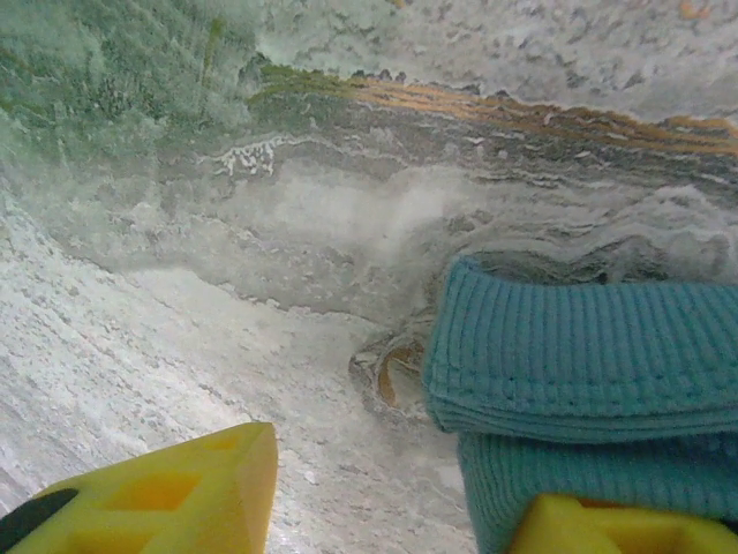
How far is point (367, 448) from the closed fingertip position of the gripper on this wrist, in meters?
0.012

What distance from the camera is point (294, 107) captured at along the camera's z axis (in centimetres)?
8.4

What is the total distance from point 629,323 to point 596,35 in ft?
0.140

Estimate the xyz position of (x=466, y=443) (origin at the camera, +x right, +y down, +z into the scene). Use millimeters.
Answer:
(16, 29, 79)

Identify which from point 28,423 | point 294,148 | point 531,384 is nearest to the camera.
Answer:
point 531,384

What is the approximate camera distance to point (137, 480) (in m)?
0.069

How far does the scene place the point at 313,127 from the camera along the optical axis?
84mm

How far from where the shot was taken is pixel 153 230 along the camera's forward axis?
103 millimetres

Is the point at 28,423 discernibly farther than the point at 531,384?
Yes

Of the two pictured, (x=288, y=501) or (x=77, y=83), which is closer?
(x=77, y=83)

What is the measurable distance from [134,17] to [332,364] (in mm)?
80

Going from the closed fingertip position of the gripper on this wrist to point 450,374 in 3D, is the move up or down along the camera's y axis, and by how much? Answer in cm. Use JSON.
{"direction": "up", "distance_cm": 2.0}

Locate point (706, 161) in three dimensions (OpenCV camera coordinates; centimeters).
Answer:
(4.9, -1.7, 6.6)

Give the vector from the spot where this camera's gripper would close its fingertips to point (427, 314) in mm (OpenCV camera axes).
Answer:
(9, -28, -4)

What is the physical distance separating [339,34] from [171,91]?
0.124 ft

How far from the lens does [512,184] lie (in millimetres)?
76

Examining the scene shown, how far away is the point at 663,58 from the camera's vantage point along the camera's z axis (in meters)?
0.064

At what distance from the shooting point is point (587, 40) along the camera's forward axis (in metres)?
0.066

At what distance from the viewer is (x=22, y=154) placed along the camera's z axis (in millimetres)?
109

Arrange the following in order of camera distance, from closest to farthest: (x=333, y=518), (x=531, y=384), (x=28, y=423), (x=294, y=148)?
(x=531, y=384), (x=294, y=148), (x=333, y=518), (x=28, y=423)

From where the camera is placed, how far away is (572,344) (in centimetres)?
6.7

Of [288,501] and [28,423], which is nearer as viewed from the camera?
[288,501]

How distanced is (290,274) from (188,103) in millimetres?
40

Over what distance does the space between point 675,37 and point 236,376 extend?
106 mm

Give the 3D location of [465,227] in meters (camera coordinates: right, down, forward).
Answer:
(0.016, -0.009, 0.081)

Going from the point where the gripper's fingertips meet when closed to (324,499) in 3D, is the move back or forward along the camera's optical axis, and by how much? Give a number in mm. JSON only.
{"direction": "forward", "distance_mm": 21}
